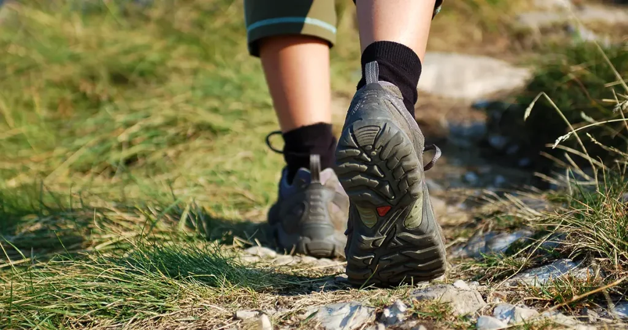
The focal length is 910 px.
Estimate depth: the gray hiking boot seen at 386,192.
983 millimetres.
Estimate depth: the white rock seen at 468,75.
2626 millimetres.
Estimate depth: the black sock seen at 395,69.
1047 millimetres.
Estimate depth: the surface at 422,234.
1018 millimetres.
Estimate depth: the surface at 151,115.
1986 millimetres.
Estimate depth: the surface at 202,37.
2414 millimetres.
